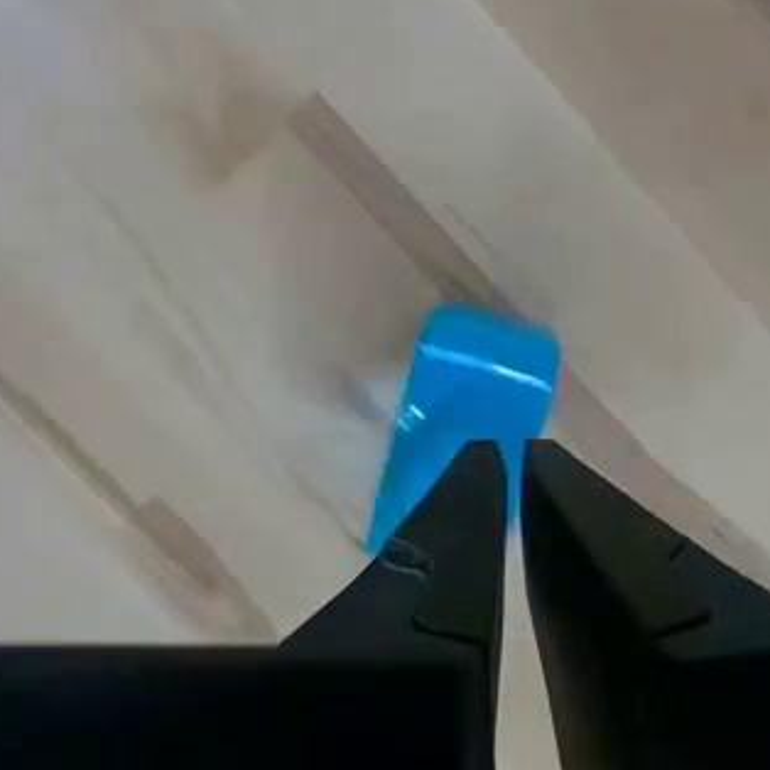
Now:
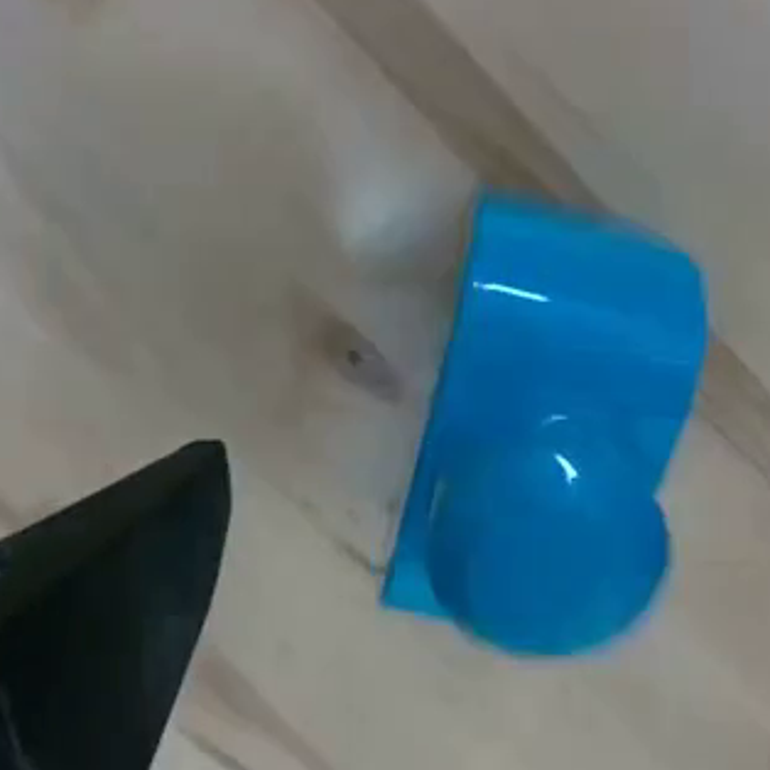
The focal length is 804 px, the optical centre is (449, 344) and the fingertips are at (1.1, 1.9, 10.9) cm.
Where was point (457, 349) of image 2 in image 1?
[411, 393]
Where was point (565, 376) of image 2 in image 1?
[475, 404]
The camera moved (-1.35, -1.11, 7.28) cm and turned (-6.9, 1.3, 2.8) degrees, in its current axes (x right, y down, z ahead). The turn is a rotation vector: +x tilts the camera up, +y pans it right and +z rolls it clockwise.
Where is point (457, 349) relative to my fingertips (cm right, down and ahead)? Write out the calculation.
Same point in image 1: (411, 393)
Lens distortion: small
With the camera's turn undone = (411, 393) rotated by (6.9, -1.3, -2.8) degrees = (393, 298)
Shift in x = 393 - 457 = -64 px
Pixels from centre = 393 - 449 = -56 px
Depth = (focal length · move right - pixels from centre · move ahead) / shift = (804 · (-1.35) - (-56) · 7.28) / (-64) = (-1085.4 - (-407.68)) / (-64) = -677.72 / (-64) = 10.6 cm
Right of the camera = (x - centre x) · depth / focal length = (457 - 449) · 10.6 / 804 = 0.1 cm
Down from the camera = (y - centre y) · depth / focal length = (349 - 344) · 10.6 / 804 = 0.1 cm
From the fingertips = (right, down, depth) - fingertips = (0.1, 0.1, 10.6) - (1.1, 1.9, 10.9) = (-1.0, -1.8, -0.3) cm
Would closing now pinch that exact spot? maybe
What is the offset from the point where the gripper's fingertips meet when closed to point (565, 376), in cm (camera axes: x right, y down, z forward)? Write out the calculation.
Same point in image 1: (475, 404)
Lens distortion: small
With the camera's turn undone = (475, 404) rotated by (6.9, -1.3, -2.8) degrees = (457, 306)
Shift in x = 457 - 565 = -108 px
Pixels from centre = 457 - 449 = 8 px
Depth = (focal length · move right - pixels from centre · move ahead) / shift = (804 · (-1.35) - 8 · 7.28) / (-108) = (-1085.4 - 58.24) / (-108) = -1143.64 / (-108) = 10.6 cm
Right of the camera = (x - centre x) · depth / focal length = (565 - 449) · 10.6 / 804 = 1.5 cm
Down from the camera = (y - centre y) · depth / focal length = (376 - 344) · 10.6 / 804 = 0.4 cm
From the fingertips = (right, down, depth) - fingertips = (1.5, 0.4, 10.6) - (1.1, 1.9, 10.9) = (0.4, -1.5, -0.3) cm
Would closing now pinch that exact spot? maybe
